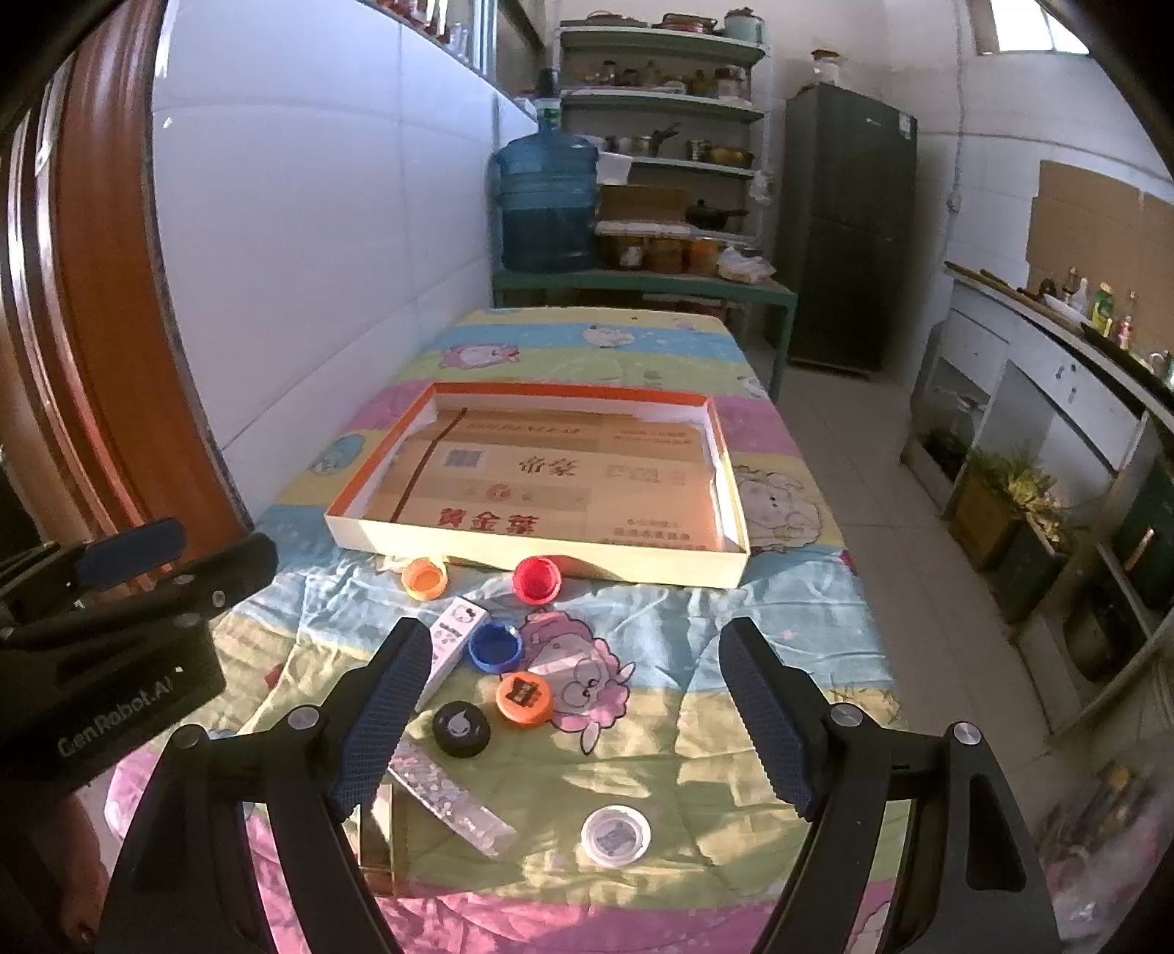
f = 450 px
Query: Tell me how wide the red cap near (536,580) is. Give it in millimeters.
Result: The red cap near (536,580): about 32 millimeters.
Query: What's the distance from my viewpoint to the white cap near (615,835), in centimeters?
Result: About 16.9 centimeters.
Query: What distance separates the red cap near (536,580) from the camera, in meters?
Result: I'd say 0.286 meters.
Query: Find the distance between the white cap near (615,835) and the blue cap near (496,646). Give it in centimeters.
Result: Around 12.8 centimeters, point to point.
